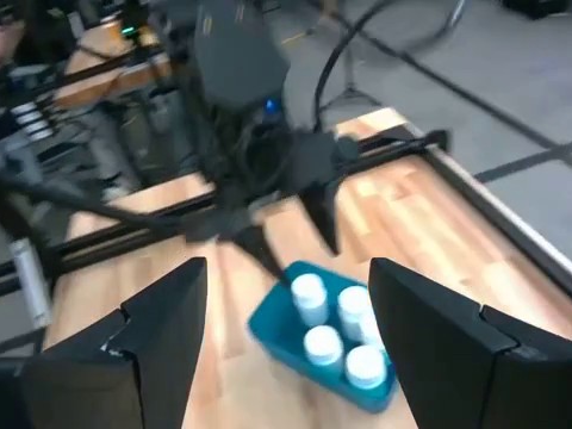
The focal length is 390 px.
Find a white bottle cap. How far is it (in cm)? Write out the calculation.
Location: (366, 365)
Endpoints: (365, 346), (365, 389)
Size in pixels = 389 - 346 = 43 px
True size ≈ 4.3 cm
Depth = focal length · true size / size in pixels = 390 · 4.3 / 43 = 39.0 cm
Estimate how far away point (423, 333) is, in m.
0.080
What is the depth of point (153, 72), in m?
1.519
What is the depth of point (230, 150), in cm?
33.4
